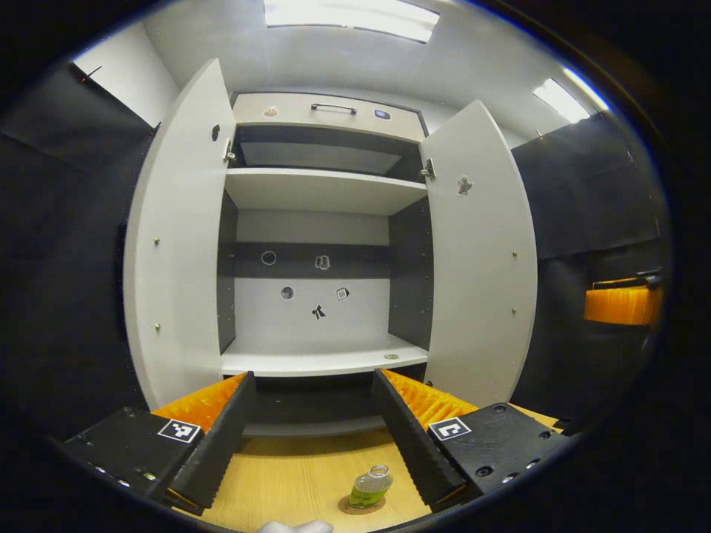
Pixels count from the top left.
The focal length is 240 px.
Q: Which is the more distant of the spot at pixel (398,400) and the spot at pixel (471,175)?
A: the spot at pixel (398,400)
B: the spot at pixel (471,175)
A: B
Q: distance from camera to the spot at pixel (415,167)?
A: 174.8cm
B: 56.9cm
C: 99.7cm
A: B
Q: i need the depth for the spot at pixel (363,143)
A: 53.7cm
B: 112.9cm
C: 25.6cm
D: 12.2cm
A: A
